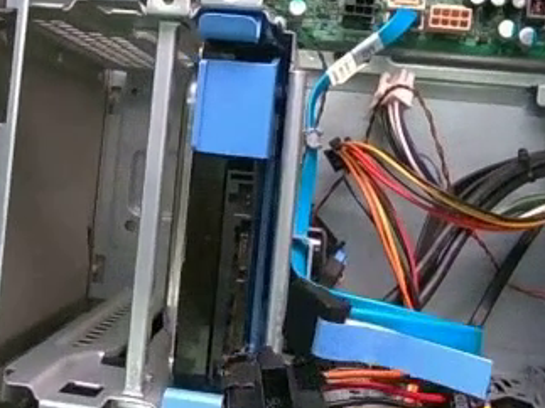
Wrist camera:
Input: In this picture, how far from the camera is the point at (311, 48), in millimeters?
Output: 324
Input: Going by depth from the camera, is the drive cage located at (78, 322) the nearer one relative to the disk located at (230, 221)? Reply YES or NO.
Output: NO
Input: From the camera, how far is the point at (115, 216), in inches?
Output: 13.5
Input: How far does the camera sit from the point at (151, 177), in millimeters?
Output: 189
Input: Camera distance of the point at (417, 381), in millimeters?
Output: 176
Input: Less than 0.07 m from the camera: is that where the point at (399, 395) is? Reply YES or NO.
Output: NO
